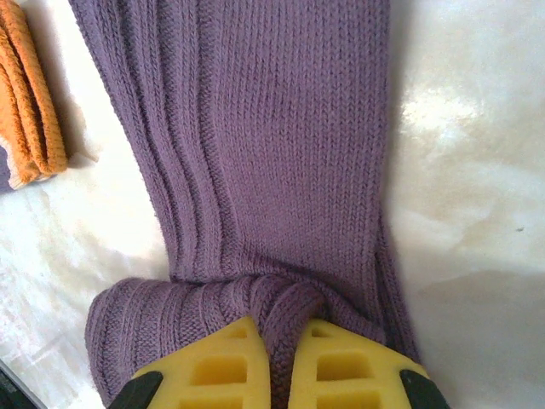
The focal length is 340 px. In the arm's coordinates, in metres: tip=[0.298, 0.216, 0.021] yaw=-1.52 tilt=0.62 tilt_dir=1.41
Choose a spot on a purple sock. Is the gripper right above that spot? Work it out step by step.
Purple sock: pixel (272, 152)
Going straight down, the gripper lands at: (301, 308)
Error right in the image: about -0.005 m
Error up in the image: about 0.049 m
Image right, in the arm's axes = (cos(yaw), sin(yaw)) = (cos(-1.52), sin(-1.52)) = (0.051, -0.999)
Image up, in the arm's axes = (-sin(yaw), cos(yaw)) = (0.999, 0.051)
Move = error right * image right + error up * image up = -0.005 * (0.051, -0.999) + 0.049 * (0.999, 0.051) = (0.049, 0.007) m
Goal = tip + move = (0.298, 0.216) + (0.049, 0.007) = (0.347, 0.223) m
Length of the move = sqrt(0.049^2 + 0.007^2) = 0.049 m
Lined up (within 0.02 m)? 0.049 >= 0.02, so no
